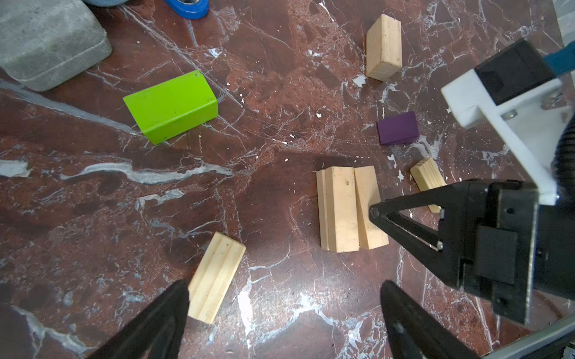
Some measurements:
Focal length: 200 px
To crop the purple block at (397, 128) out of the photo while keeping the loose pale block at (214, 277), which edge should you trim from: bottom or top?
top
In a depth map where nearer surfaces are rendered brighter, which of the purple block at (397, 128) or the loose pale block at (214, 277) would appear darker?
the purple block
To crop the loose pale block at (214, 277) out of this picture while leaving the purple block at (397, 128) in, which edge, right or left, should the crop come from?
left
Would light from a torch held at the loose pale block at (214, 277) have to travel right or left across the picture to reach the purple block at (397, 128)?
right
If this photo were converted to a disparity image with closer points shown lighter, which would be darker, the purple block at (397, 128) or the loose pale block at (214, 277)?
the purple block
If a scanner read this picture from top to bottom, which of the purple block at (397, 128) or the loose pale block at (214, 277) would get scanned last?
the loose pale block
